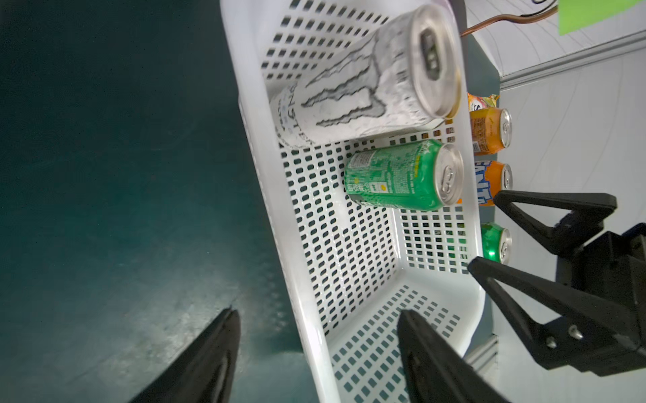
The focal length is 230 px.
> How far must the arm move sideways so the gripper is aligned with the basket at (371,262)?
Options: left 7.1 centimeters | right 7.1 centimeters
right 7.1 centimeters
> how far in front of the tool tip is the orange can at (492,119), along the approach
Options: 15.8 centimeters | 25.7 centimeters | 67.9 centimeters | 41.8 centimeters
25.7 centimeters
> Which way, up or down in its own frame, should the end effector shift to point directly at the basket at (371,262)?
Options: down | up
down
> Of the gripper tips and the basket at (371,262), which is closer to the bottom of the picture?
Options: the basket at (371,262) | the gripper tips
the gripper tips
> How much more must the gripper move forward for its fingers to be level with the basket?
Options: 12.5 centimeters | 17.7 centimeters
17.7 centimeters
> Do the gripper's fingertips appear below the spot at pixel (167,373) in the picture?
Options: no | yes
no
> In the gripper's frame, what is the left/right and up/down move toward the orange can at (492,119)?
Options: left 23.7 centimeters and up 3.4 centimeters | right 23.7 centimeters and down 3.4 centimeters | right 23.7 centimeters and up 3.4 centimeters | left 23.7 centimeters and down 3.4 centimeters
right 23.7 centimeters and up 3.4 centimeters
